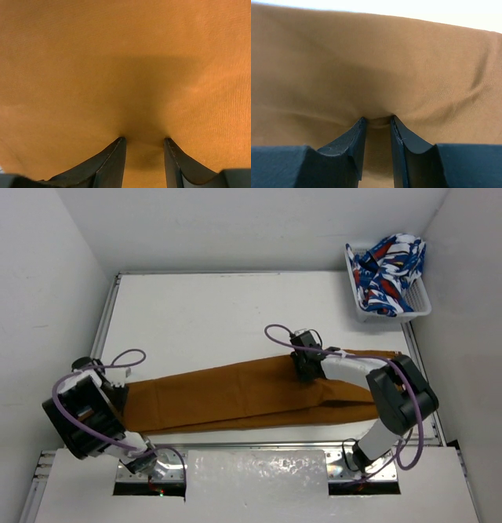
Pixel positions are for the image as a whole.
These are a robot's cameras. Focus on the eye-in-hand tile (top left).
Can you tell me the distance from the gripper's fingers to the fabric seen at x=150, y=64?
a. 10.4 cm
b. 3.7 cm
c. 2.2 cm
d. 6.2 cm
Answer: d.
